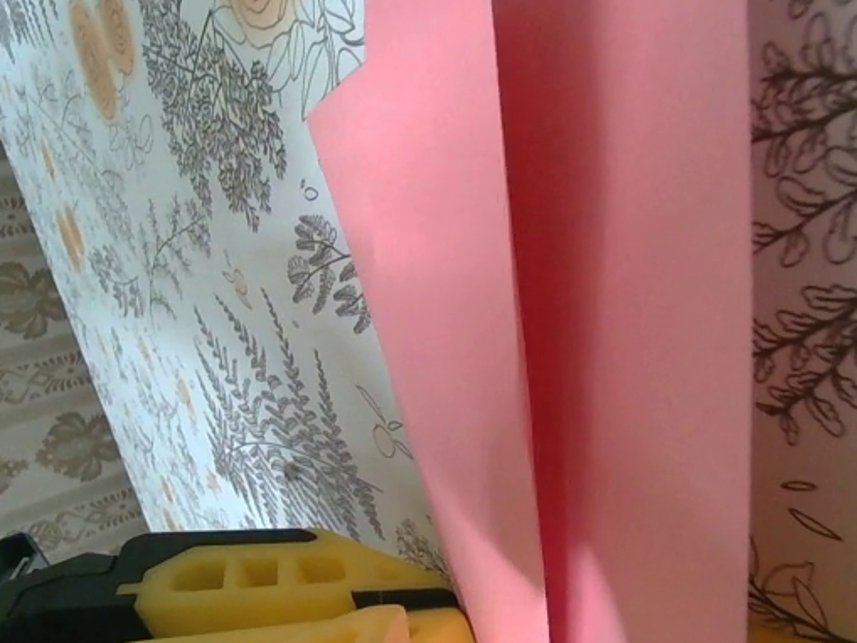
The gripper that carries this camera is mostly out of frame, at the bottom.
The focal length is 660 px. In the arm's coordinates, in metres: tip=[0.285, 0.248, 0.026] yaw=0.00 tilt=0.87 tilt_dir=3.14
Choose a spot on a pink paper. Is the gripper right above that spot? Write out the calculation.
Pink paper: at (408, 133)
Where the gripper would land: (556, 611)
Offset right in the image ≈ -0.033 m
Offset up in the image ≈ 0.064 m
Image right, in the arm's axes = (cos(yaw), sin(yaw)) = (cos(0.00), sin(0.00)) = (1.000, 0.000)
Image up, in the arm's axes = (-sin(yaw), cos(yaw)) = (0.000, 1.000)
Move = offset right × image right + offset up × image up = -0.033 × (1.000, 0.000) + 0.064 × (0.000, 1.000) = (-0.033, 0.064) m
Goal = tip + move = (0.285, 0.248) + (-0.033, 0.064) = (0.252, 0.312) m
Distance to move = √((-0.033)² + 0.064²) = 0.072 m
Lined up (within 0.02 m)? 0.072 ≥ 0.02, so no
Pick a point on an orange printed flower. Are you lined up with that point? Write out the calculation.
Orange printed flower: at (91, 46)
Where the gripper would land: (556, 611)
Offset right in the image ≈ -0.231 m
Offset up in the image ≈ 0.084 m
Image right, in the arm's axes = (cos(yaw), sin(yaw)) = (cos(0.00), sin(0.00)) = (1.000, 0.000)
Image up, in the arm's axes = (-sin(yaw), cos(yaw)) = (0.000, 1.000)
Move = offset right × image right + offset up × image up = -0.231 × (1.000, 0.000) + 0.084 × (0.000, 1.000) = (-0.231, 0.084) m
Goal = tip + move = (0.285, 0.248) + (-0.231, 0.084) = (0.054, 0.332) m
Distance to move = √((-0.231)² + 0.084²) = 0.246 m
Lined up (within 0.02 m)? 0.246 ≥ 0.02, so no
